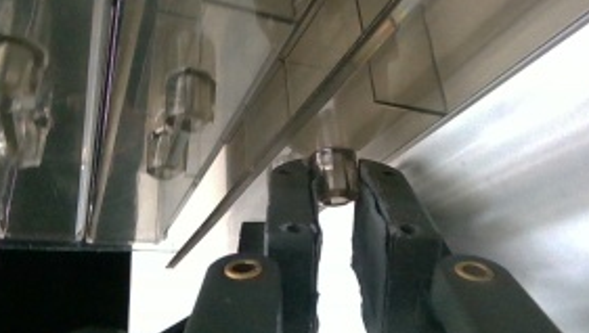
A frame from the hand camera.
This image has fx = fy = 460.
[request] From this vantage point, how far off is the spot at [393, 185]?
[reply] about 9 cm
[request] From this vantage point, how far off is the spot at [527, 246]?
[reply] about 8 cm
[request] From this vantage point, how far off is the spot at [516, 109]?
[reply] about 8 cm
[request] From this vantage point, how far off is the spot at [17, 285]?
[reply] about 104 cm
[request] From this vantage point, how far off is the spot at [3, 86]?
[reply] about 8 cm
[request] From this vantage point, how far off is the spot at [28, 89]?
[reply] about 8 cm
